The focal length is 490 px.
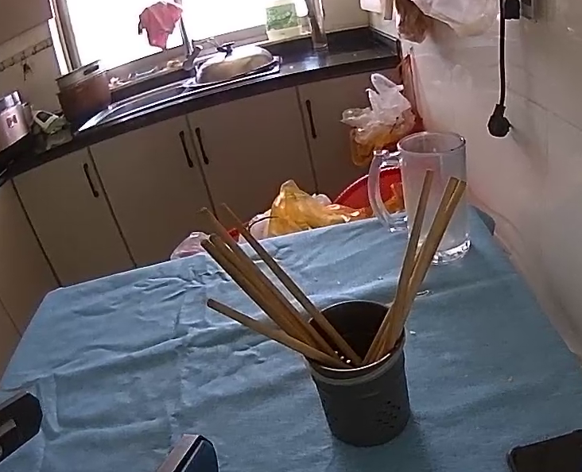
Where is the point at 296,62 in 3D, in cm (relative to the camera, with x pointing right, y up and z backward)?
(-0.3, 61.3, -165.7)

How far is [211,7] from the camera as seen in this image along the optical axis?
194.5cm

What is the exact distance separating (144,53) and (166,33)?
1.098 feet

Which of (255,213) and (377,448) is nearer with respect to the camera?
(377,448)

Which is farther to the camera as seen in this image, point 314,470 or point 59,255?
point 59,255

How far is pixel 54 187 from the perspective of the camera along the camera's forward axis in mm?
1636

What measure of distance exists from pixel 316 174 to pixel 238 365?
1.210 m

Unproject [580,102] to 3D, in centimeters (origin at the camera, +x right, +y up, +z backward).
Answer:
(33.9, 17.5, -50.3)

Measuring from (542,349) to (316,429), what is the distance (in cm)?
23.5

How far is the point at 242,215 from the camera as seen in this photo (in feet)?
5.676

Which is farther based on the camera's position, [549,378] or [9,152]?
[9,152]

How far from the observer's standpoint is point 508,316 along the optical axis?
47.6cm

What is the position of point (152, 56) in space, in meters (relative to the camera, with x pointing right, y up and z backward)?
(-0.648, 0.807, -2.034)

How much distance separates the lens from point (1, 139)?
5.031ft

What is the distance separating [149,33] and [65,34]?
1.840 feet

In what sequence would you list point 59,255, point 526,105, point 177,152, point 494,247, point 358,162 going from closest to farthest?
point 494,247 < point 526,105 < point 358,162 < point 177,152 < point 59,255

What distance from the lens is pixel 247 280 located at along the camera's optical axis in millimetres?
308

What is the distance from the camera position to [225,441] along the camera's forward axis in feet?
1.389

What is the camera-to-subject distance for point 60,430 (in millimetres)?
482

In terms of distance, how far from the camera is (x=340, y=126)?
1.584m

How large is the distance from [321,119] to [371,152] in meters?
0.277

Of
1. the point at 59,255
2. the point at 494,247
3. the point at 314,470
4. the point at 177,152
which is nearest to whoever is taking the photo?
the point at 314,470

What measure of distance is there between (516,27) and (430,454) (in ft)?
1.989
